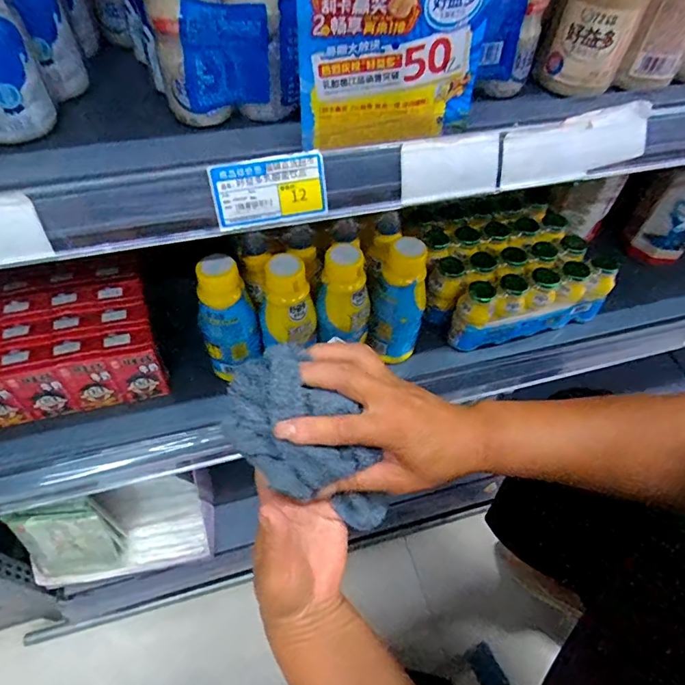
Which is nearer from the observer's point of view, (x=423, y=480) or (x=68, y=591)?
(x=423, y=480)

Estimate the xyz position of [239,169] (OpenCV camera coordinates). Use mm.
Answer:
(-64, -108, 303)

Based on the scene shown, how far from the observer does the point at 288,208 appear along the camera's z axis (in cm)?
32.4

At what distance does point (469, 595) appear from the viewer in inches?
35.08

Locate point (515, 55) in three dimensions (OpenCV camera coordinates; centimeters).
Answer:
(12.1, -20.1, 33.9)

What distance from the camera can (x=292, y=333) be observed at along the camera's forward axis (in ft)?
1.702

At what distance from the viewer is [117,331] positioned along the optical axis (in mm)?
521

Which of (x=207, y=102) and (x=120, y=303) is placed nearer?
(x=207, y=102)

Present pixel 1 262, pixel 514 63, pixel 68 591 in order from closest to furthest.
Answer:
1. pixel 1 262
2. pixel 514 63
3. pixel 68 591

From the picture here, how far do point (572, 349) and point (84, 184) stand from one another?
1.967 ft

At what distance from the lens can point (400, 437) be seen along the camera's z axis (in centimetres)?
35.0

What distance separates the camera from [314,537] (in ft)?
1.284

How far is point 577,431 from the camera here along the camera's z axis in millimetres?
388

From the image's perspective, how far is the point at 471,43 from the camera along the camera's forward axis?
28.6 cm

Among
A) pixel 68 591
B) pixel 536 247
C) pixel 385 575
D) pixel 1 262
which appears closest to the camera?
pixel 1 262

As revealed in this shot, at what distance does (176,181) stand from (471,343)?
0.436 meters

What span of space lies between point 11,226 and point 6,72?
0.280 feet

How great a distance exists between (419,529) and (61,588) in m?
0.604

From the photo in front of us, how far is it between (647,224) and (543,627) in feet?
2.279

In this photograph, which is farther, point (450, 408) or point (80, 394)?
point (80, 394)

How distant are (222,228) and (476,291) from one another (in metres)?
0.345

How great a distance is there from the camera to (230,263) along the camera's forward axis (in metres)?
0.479

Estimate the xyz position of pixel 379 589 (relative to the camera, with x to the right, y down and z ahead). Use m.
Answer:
(0.067, 0.454, 0.890)
